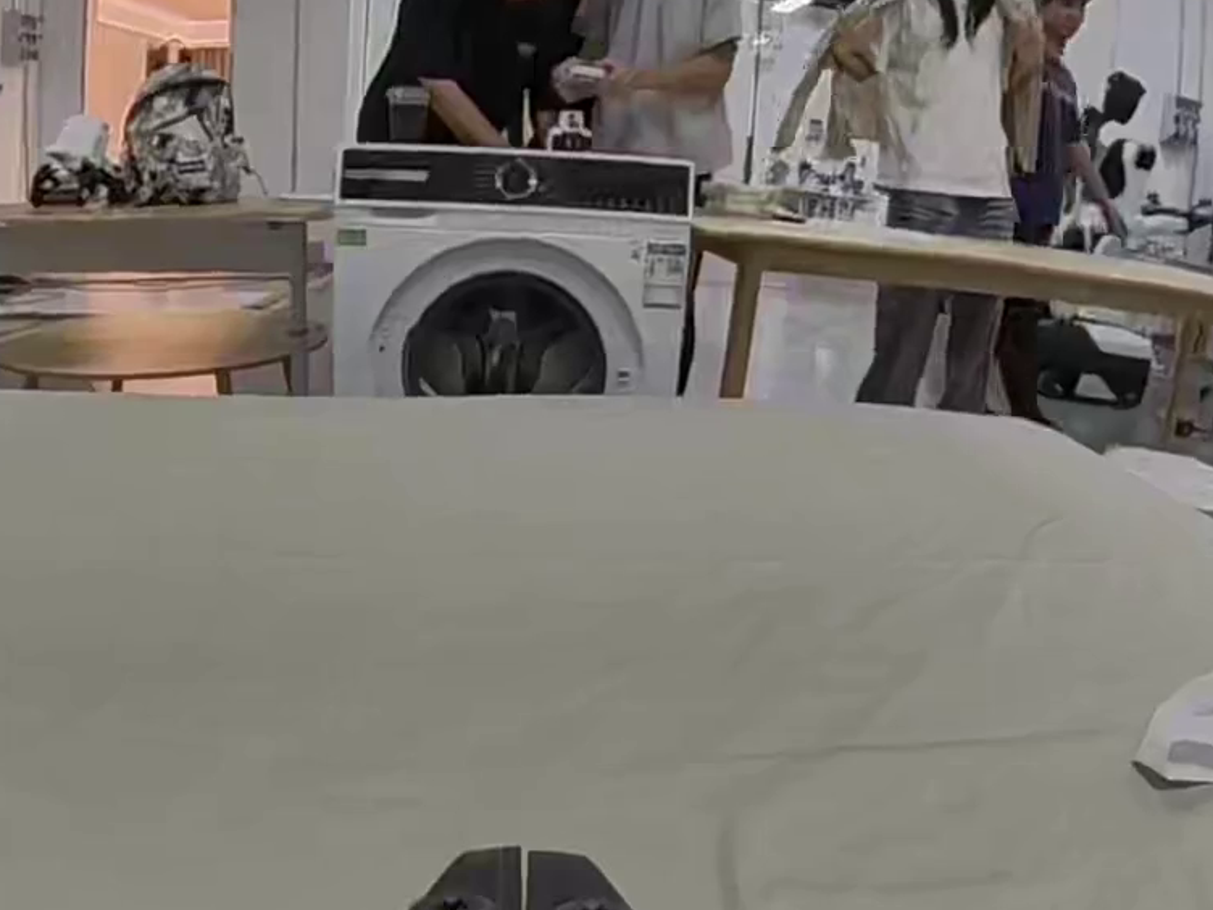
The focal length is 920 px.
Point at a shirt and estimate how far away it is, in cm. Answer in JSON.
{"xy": [473, 39], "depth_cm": 195.0}
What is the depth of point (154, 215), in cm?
150.6
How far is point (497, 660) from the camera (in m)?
0.485
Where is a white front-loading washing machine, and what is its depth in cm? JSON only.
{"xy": [494, 271], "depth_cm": 147.2}
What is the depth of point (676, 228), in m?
1.451
